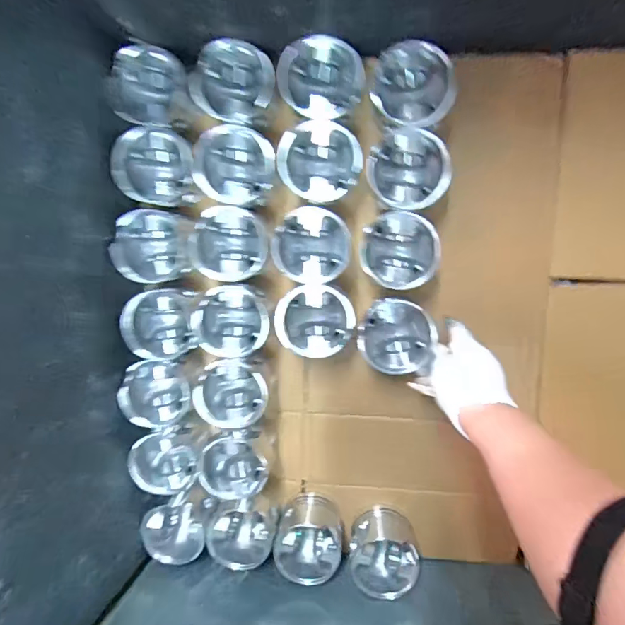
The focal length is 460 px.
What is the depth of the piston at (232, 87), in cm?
54.2
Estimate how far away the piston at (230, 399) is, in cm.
59.8
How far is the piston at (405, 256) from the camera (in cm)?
55.1
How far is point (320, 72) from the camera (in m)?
0.50
